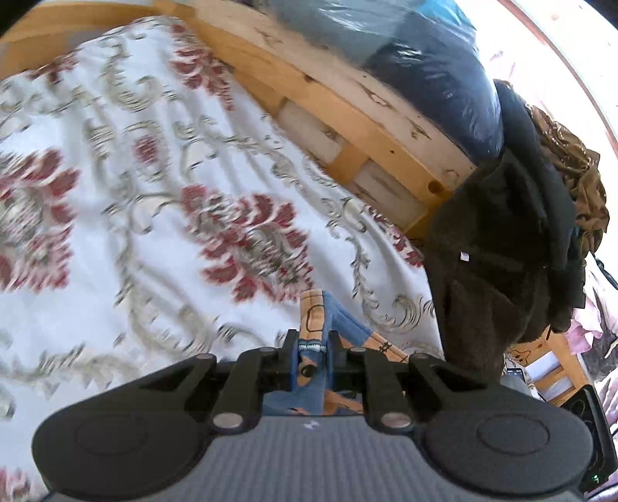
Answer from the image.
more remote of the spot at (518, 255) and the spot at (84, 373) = spot at (518, 255)
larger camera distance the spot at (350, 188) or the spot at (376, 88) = spot at (350, 188)
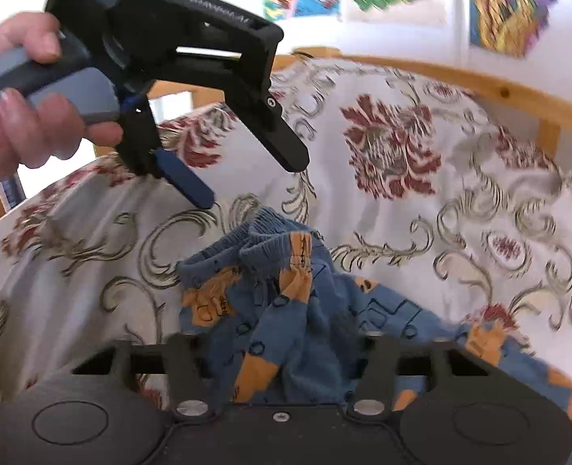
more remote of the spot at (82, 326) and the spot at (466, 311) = spot at (466, 311)
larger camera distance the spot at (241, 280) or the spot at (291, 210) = spot at (291, 210)
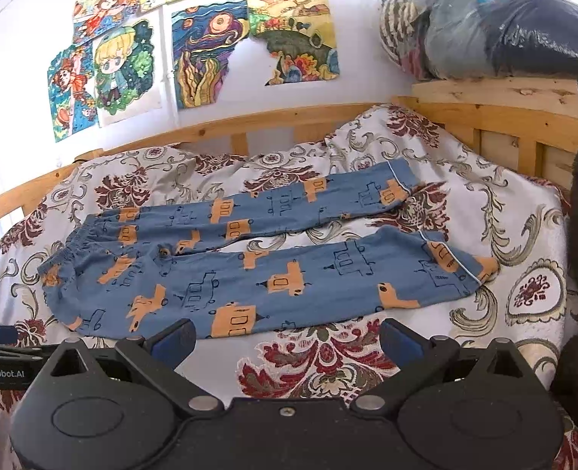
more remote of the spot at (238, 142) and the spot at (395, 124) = spot at (238, 142)
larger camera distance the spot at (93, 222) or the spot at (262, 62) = spot at (262, 62)
